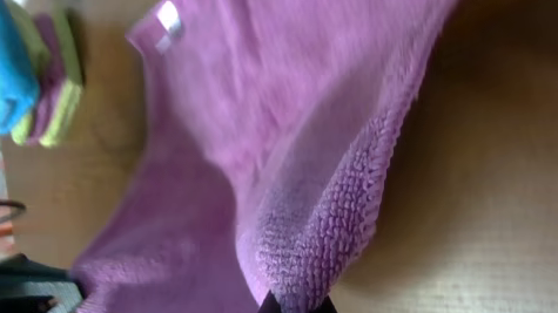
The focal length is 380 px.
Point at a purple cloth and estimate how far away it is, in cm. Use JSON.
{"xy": [54, 75], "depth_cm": 46.6}
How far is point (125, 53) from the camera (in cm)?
39.2
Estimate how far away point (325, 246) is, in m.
0.09
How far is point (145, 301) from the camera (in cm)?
22.8
